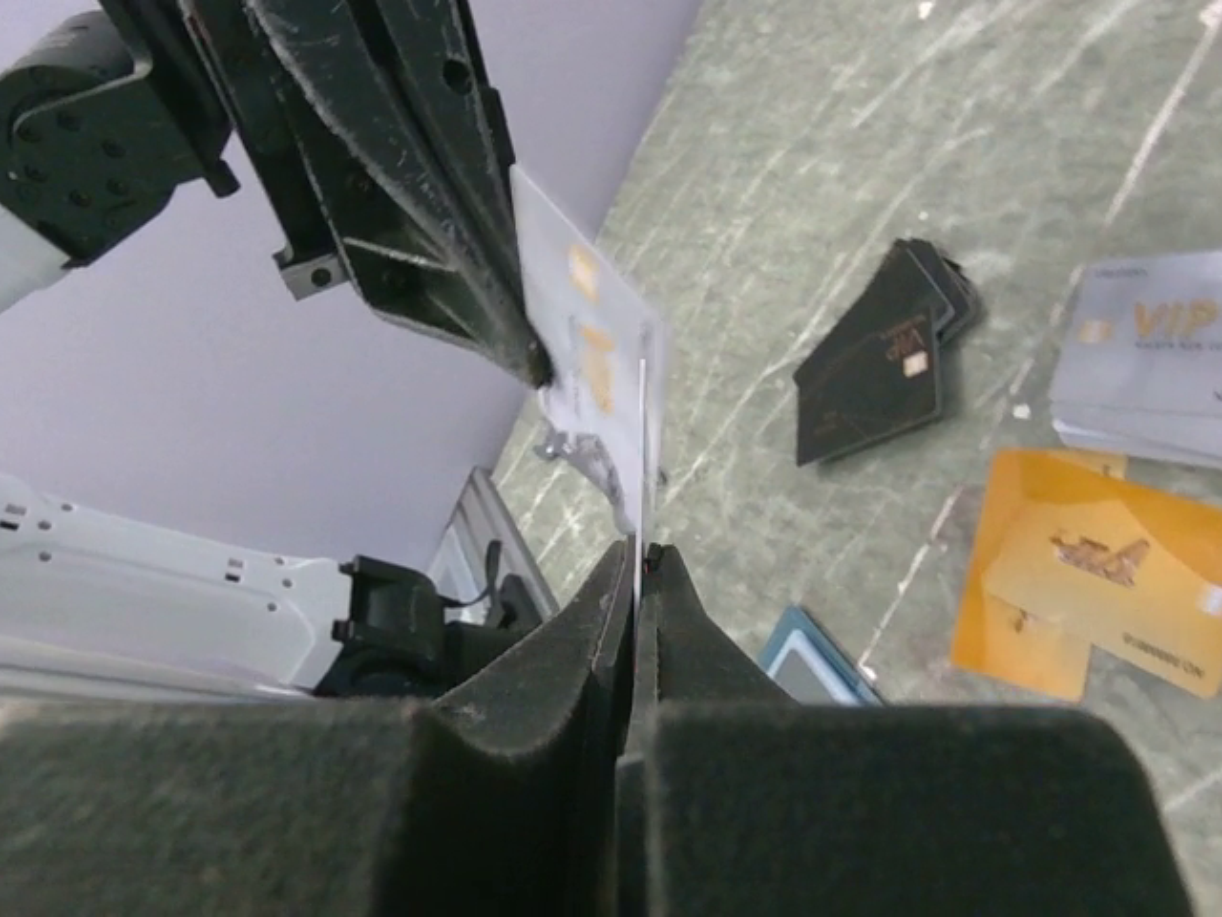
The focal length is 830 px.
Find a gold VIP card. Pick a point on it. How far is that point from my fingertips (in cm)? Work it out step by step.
Where the fingertips would meet: pixel (643, 559), depth ≈ 14.9 cm
Gold VIP card: pixel (1135, 564), depth ≈ 26.6 cm
Ahead = object depth - fingertip depth = 26.6 - 14.9 = 11.7 cm
Right of the fingertips ≈ 15.4 cm
Down from the fingertips ≈ 1.7 cm
Straight-line distance = sqrt(ahead^2 + right^2 + down^2) = sqrt(11.7^2 + 15.4^2 + 1.7^2) = 19.4 cm
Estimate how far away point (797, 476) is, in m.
0.422
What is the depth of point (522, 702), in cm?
7.7
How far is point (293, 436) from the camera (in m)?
0.754
